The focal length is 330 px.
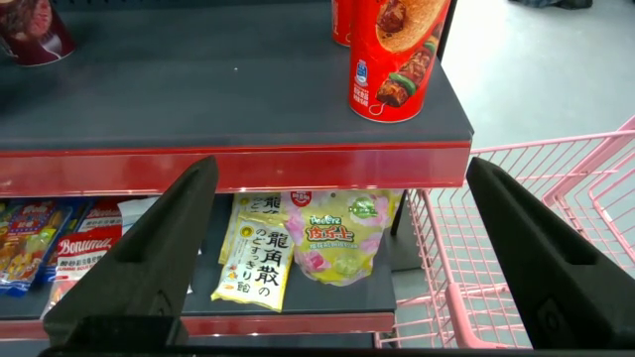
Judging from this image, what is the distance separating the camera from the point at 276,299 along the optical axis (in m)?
0.576

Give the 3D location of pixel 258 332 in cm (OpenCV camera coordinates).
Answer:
(-10.9, 29.3, 61.1)

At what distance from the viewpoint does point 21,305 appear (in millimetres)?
591

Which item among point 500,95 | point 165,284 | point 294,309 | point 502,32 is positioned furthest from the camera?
point 502,32

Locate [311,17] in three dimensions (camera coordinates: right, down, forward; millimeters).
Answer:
(-7, -215, 428)

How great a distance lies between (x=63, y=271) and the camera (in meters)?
0.612

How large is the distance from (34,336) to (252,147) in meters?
0.639

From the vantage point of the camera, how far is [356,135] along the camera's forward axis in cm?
26.7

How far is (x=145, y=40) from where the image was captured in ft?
1.291

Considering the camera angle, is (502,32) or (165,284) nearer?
(165,284)

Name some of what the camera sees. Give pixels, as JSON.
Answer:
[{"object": "pink cart", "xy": [448, 278]}]

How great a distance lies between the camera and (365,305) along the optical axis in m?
0.584

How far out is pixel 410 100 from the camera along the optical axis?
0.868 ft

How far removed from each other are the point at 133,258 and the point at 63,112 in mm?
301

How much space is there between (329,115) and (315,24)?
0.192 m

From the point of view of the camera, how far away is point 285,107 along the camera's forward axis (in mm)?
294

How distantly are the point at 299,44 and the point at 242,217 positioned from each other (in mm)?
412

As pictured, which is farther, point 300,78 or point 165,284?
point 300,78
